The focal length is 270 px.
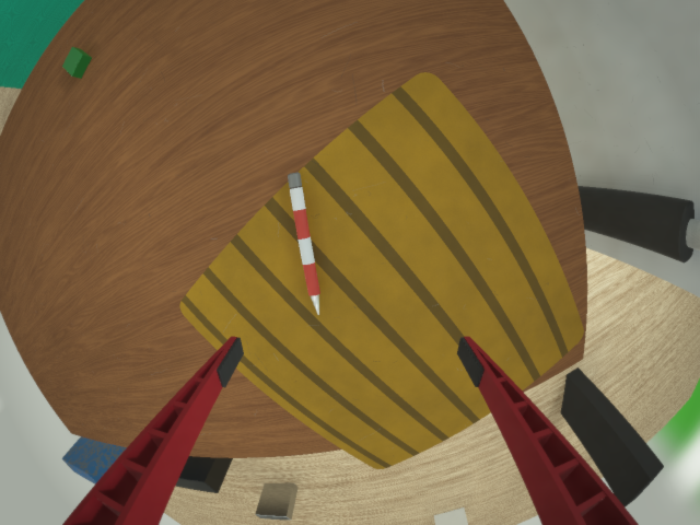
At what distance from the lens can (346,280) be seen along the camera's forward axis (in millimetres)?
213

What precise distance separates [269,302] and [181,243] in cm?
9.8

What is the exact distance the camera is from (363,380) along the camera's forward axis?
24.0 centimetres

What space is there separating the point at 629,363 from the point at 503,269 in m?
2.303

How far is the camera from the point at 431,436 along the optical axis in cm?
26.3

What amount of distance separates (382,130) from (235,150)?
11.4cm

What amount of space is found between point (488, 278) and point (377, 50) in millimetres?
204

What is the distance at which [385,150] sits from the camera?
185 millimetres

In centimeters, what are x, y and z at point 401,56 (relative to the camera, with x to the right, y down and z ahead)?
(4.0, -15.7, 16.4)

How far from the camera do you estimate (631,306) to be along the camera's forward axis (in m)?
1.033

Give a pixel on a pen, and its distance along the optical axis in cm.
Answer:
(304, 237), 19.6 cm

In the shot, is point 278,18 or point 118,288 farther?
point 118,288

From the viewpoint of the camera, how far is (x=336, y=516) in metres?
1.678

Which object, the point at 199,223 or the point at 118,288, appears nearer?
the point at 199,223

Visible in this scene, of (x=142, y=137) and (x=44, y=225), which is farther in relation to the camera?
(x=44, y=225)

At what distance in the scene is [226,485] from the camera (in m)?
1.615

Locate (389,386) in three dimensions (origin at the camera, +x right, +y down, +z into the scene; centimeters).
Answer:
(3.8, 11.9, 24.1)

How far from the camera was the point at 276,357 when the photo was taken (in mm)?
237
